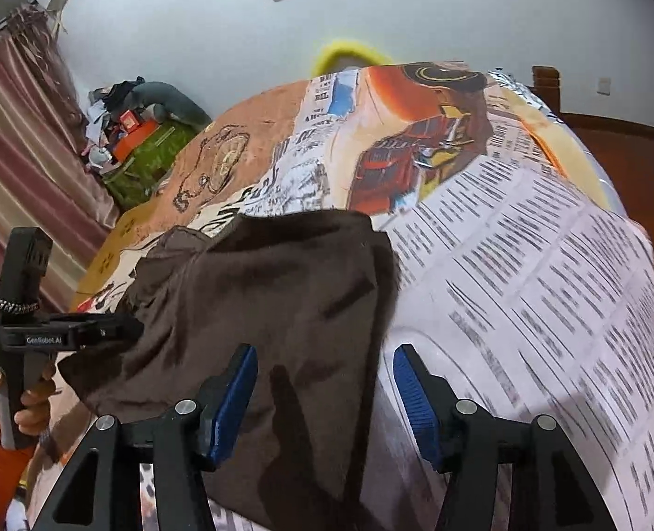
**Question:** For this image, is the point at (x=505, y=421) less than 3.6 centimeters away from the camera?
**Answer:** no

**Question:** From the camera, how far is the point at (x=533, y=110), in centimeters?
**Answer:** approximately 28.8 centimeters

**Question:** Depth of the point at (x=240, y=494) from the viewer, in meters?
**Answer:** approximately 0.096 meters

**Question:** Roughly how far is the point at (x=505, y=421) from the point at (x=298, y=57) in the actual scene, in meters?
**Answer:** approximately 1.419 meters

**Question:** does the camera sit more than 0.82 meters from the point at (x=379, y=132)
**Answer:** no

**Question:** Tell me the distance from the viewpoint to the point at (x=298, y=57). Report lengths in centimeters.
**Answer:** approximately 105.6 centimeters

